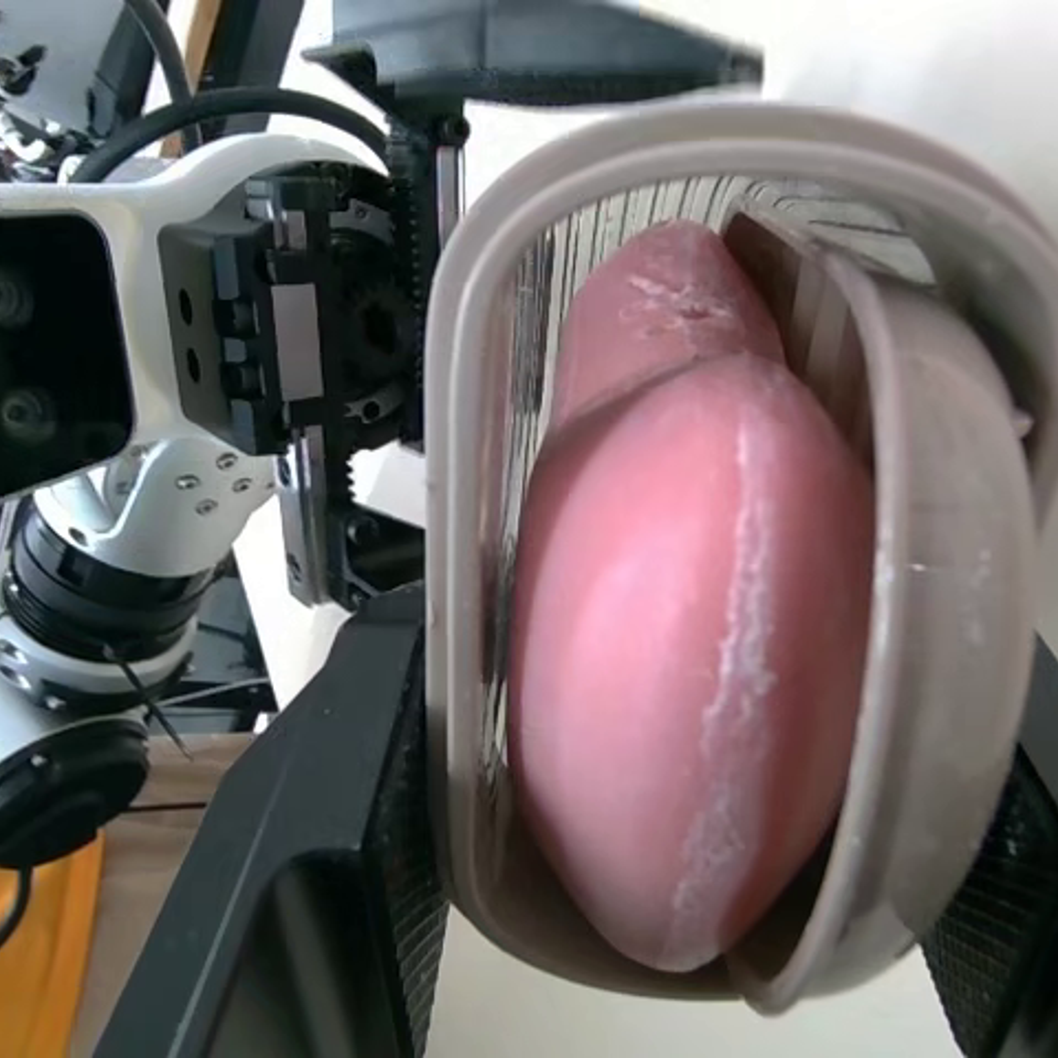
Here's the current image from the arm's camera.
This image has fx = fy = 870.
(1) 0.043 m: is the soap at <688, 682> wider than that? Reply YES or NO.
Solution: NO
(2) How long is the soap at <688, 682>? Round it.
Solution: 0.06 m
